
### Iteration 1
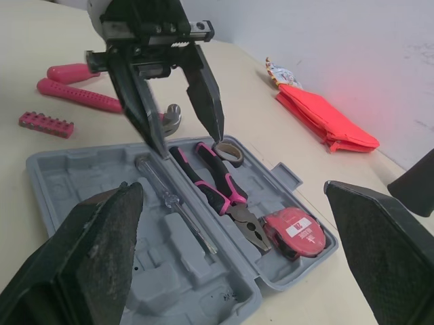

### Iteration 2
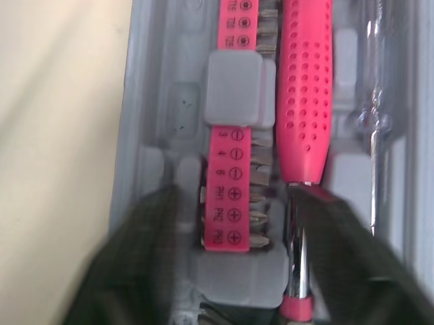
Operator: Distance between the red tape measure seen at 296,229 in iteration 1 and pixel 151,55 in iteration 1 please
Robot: 0.206 m.
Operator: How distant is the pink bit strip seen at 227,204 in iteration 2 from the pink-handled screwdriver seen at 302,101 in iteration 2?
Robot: 0.048 m.
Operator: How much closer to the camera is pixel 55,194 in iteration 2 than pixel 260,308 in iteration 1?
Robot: 0.096 m.
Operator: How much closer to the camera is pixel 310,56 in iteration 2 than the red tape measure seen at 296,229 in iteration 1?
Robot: 0.165 m.
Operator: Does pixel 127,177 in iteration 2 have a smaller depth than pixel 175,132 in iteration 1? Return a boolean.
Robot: True
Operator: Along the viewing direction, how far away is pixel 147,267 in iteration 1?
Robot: 0.190 m.
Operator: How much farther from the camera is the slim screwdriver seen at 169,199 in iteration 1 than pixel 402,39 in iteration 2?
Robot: 0.141 m.
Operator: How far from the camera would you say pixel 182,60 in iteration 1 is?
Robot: 0.207 m.
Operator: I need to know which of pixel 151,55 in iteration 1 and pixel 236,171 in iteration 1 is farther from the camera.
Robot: Pixel 236,171 in iteration 1.
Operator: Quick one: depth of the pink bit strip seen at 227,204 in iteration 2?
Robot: 0.098 m.
